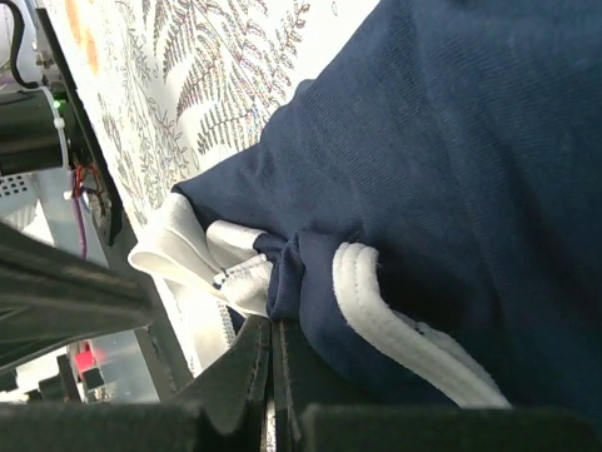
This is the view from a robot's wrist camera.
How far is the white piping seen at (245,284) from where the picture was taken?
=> 14.1 centimeters
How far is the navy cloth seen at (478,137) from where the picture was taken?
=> 7.8 centimeters
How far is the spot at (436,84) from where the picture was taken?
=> 8.2 centimeters
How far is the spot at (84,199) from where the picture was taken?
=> 46.8 centimeters
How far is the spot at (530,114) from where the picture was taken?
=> 7.2 centimeters
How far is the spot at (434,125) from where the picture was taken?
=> 8.6 centimeters
